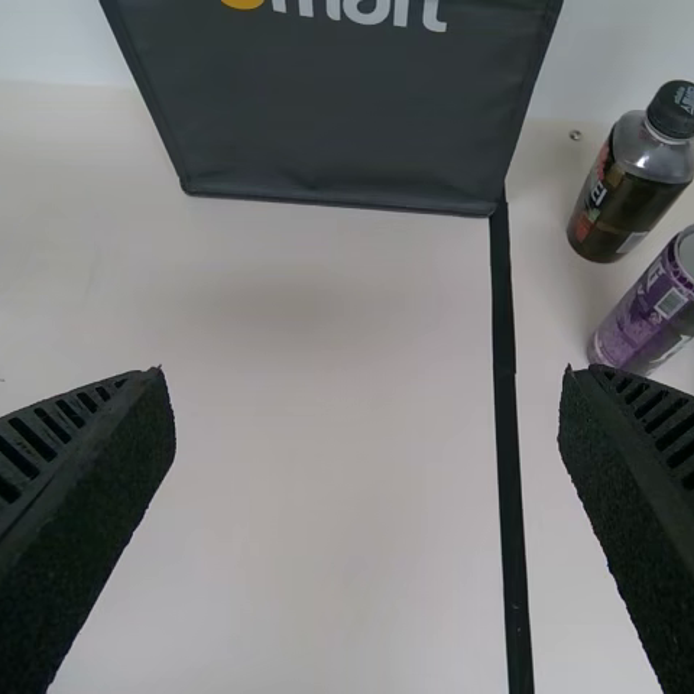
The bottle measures 6.9 centimetres across.
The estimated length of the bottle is 16.7 centimetres.
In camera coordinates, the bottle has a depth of 42.9 centimetres.
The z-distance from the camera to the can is 36.1 centimetres.
